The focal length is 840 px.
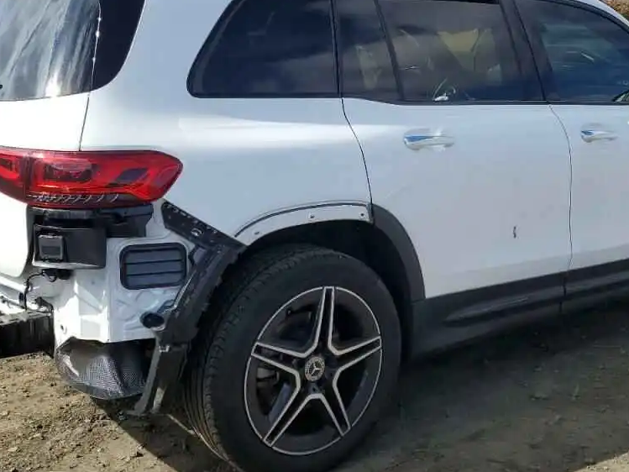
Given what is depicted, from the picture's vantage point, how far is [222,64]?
9.78 ft

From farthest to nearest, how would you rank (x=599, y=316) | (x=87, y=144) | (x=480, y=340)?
(x=599, y=316)
(x=480, y=340)
(x=87, y=144)

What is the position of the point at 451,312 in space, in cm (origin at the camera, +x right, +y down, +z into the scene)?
(58, 32, 352)

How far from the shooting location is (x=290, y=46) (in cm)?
314

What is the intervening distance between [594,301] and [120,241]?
8.07 ft

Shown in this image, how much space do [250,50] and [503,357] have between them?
2230mm

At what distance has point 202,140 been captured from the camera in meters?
2.82

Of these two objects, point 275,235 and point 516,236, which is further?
point 516,236

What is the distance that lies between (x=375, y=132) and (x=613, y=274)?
1670 mm

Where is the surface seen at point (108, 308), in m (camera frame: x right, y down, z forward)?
(-0.66, 0.23, 2.73)

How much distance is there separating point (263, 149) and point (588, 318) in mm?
2802

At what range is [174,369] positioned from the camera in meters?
2.81

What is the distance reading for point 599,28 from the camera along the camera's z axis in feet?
13.8

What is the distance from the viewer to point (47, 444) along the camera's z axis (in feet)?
11.6

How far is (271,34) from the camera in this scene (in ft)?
10.2

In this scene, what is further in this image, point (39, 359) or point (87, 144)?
point (39, 359)

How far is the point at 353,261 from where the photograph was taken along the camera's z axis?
3.15 meters

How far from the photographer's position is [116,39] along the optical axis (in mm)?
2795

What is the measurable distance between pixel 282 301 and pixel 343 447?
2.29ft

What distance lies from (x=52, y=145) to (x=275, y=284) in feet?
2.85

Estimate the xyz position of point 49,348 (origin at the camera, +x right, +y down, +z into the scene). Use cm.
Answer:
(-91, 39, 294)

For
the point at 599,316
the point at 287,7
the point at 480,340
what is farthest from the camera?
the point at 599,316

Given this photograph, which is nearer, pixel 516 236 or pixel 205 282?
pixel 205 282
